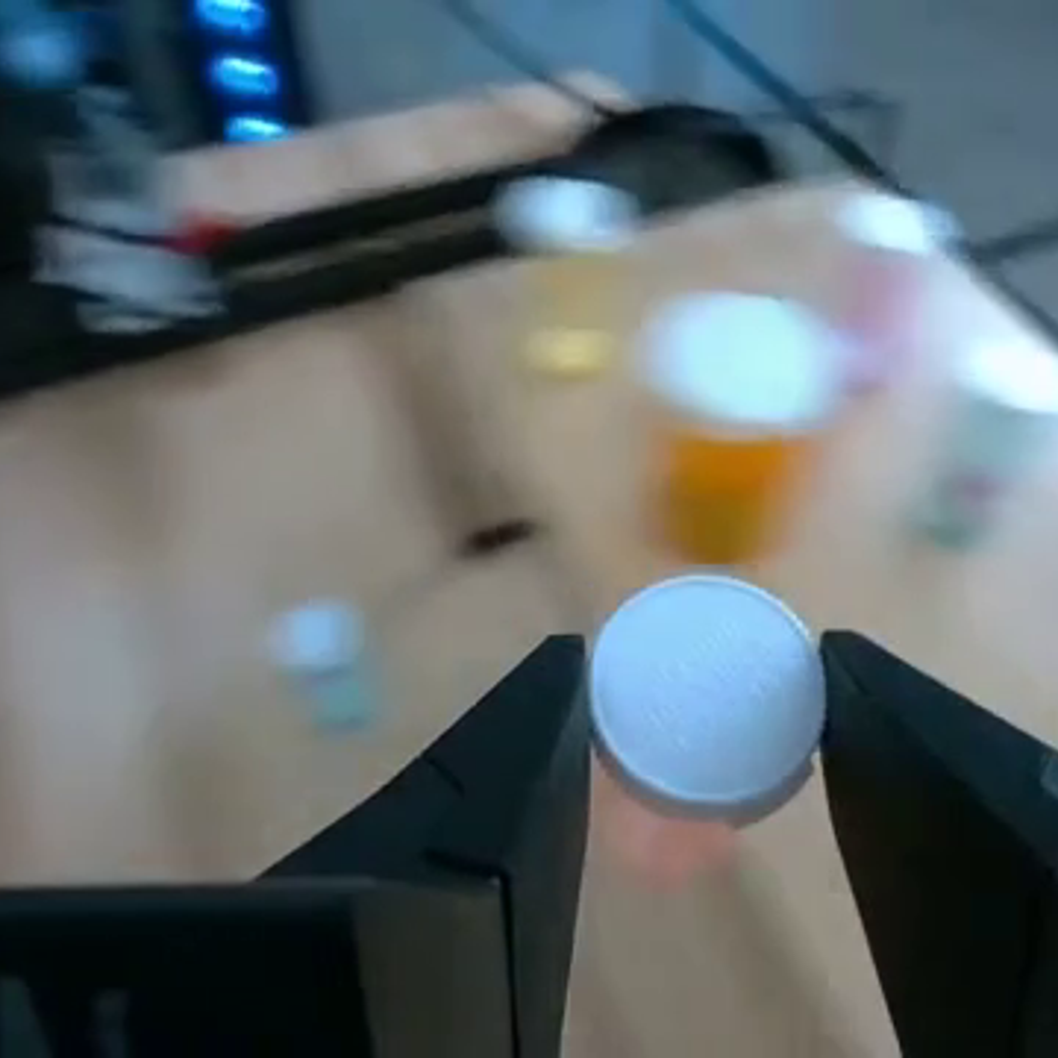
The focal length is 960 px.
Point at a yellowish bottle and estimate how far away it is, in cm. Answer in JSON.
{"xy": [565, 218], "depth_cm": 27.3}
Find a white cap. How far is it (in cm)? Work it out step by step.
Position in the image: (703, 665)
Edge pixels: (708, 574), (708, 812)
Size in pixels = 812 - 574 = 238 px
Physical size ~ 2.6 cm
Depth = focal length * physical size / size in pixels = 960 * 2.6 / 238 = 10.5 cm
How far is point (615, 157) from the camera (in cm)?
50.7
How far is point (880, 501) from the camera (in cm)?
29.3
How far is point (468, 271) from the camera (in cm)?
57.6
